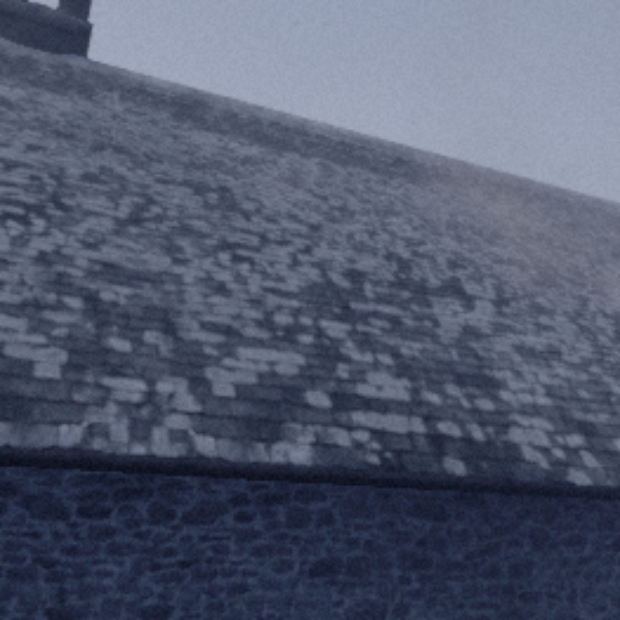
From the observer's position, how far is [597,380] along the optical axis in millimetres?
12396

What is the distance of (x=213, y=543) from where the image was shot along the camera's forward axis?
8.58 meters

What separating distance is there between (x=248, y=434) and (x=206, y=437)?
52 centimetres

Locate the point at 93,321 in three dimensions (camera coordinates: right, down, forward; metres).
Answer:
(-2.60, 0.12, 9.39)

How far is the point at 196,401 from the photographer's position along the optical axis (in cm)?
896

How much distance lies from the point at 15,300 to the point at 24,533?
108 inches

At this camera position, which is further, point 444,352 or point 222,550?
point 444,352

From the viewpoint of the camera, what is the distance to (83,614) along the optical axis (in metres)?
8.09

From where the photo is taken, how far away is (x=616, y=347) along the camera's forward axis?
13.4 m

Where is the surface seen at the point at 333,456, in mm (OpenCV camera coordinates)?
(309, 1714, 9065)

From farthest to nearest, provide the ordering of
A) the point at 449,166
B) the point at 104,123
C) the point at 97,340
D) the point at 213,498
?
1. the point at 449,166
2. the point at 104,123
3. the point at 97,340
4. the point at 213,498

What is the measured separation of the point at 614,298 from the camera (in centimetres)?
1495

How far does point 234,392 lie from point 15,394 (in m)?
2.43

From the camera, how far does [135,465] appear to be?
8084mm

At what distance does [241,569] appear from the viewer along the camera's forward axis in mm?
8692

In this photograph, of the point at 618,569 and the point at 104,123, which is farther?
the point at 104,123

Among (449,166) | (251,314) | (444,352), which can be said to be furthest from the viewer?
(449,166)

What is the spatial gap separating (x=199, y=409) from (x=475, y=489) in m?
3.64

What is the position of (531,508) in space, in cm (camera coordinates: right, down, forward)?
(302, 266, 1017)

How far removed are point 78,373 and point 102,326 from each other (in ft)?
2.88

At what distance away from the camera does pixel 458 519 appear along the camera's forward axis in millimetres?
9741

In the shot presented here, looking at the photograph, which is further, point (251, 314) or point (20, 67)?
point (20, 67)

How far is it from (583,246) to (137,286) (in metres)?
10.6
